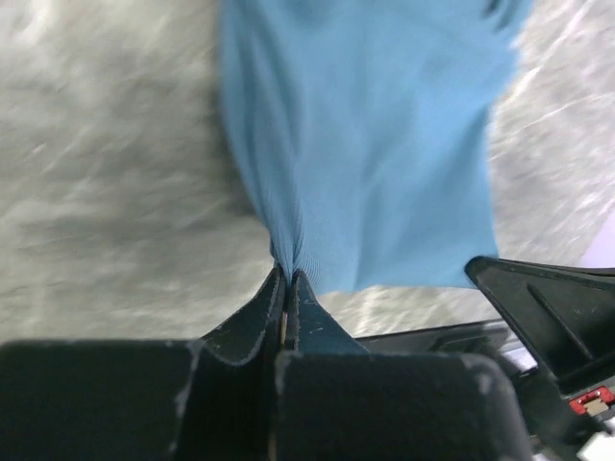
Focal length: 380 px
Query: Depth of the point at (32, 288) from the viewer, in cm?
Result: 16.6 cm
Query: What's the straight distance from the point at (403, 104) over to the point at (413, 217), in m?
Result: 0.075 m
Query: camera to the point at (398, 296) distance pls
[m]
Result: 0.344 m
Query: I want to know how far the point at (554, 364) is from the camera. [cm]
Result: 21.1 cm
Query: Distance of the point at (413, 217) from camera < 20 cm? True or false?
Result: false
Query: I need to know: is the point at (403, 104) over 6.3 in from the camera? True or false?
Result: true
